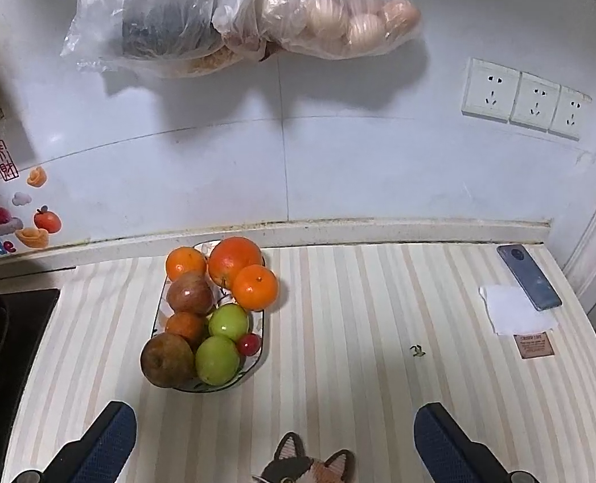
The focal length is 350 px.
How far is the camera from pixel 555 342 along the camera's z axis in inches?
17.59

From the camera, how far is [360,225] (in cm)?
59.2

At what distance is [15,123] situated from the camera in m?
0.398

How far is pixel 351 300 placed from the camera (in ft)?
1.708

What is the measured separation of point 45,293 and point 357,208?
1.953 feet

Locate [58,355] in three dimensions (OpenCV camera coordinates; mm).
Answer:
(-381, 167, 443)

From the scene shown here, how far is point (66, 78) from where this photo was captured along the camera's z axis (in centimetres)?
37.5

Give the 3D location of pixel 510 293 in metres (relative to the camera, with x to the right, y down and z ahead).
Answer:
(0.365, 0.072, 0.518)

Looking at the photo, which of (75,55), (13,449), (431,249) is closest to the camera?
(75,55)

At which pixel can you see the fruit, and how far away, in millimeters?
(229, 323), 428 millimeters

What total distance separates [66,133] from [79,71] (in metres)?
0.106

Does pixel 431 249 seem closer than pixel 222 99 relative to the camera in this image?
No

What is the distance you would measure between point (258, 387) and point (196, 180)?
32.1 cm

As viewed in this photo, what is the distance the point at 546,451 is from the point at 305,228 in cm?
51.0

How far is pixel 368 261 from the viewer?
1.911 ft

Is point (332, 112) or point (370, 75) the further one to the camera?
point (332, 112)

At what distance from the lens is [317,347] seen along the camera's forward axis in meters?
0.460

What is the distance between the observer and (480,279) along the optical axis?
1.801 ft

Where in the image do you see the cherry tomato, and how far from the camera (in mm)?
(249, 342), 418 mm
